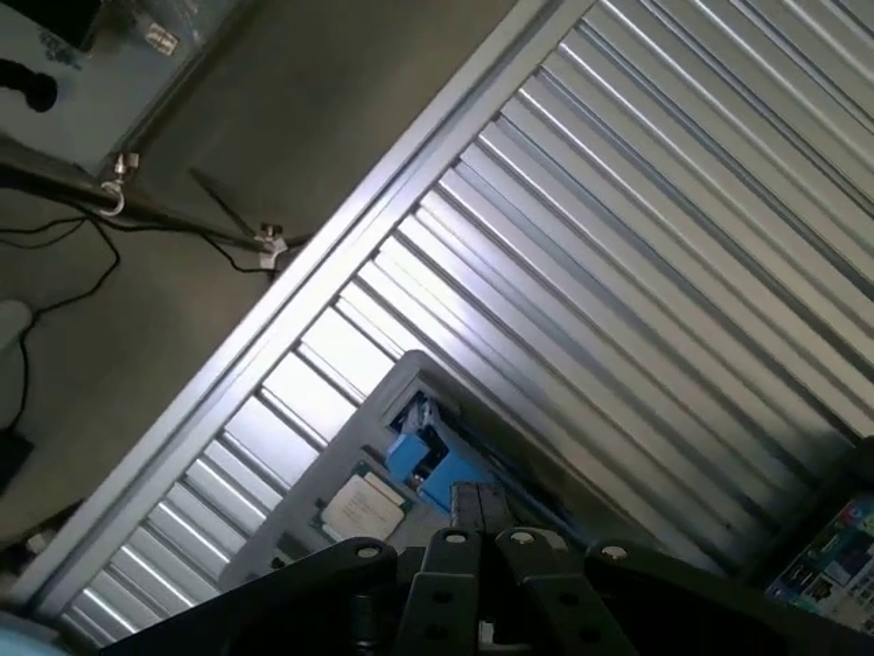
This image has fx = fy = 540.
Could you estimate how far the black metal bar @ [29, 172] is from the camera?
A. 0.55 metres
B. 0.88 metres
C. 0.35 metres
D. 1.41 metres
C.
